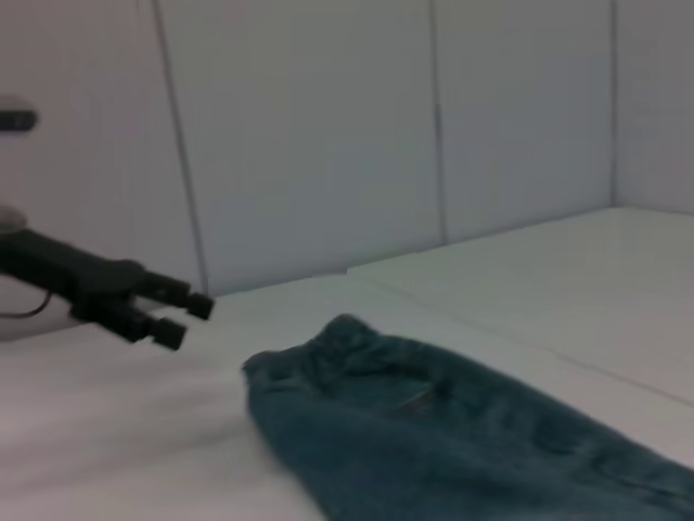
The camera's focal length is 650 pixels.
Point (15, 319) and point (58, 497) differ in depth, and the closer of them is point (58, 497).
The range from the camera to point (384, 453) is 41.5 cm.
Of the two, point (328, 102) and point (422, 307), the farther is point (328, 102).
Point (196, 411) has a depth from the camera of 54.6 cm.
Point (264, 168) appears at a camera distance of 87.8 cm.
